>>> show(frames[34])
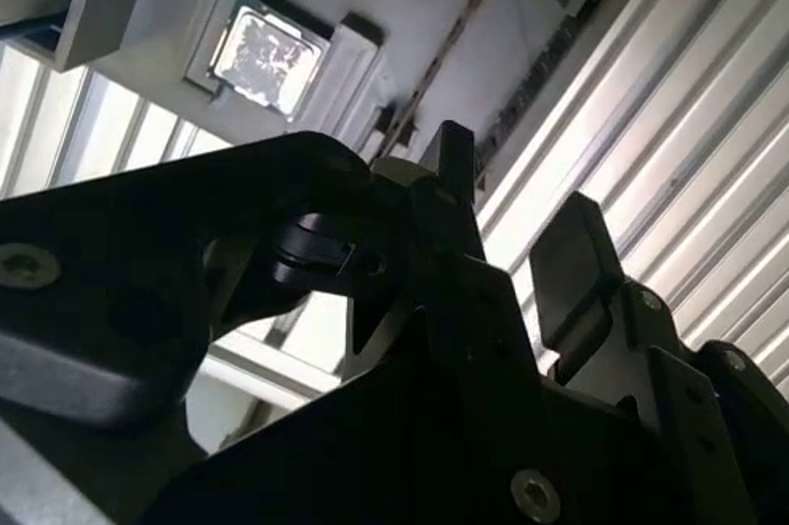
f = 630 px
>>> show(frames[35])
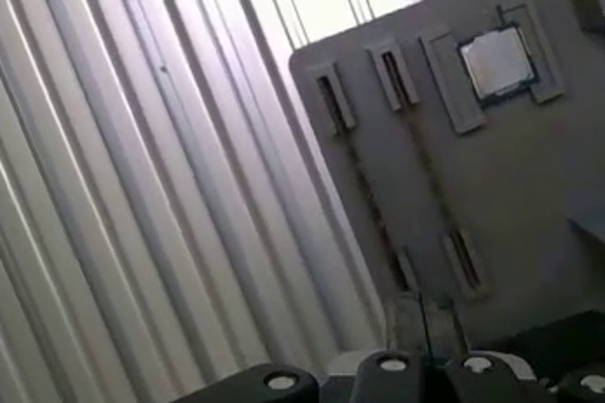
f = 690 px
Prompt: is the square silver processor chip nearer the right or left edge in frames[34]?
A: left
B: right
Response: A

